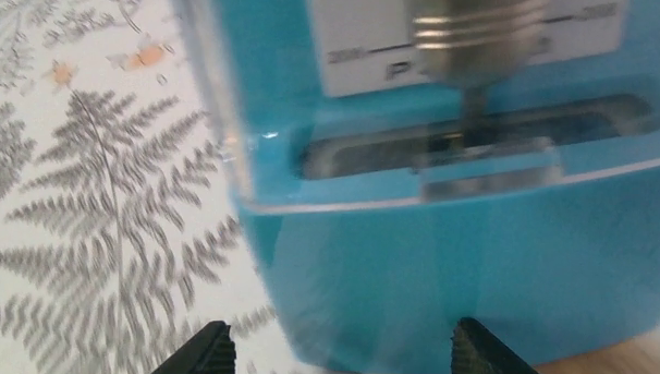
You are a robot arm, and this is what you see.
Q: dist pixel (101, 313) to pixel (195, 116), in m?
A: 0.080
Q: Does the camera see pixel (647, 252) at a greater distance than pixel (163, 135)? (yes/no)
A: No.
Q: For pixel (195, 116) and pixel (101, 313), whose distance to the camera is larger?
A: pixel (195, 116)
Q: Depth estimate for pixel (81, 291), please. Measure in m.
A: 0.149
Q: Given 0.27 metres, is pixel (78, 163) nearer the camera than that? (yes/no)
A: Yes.
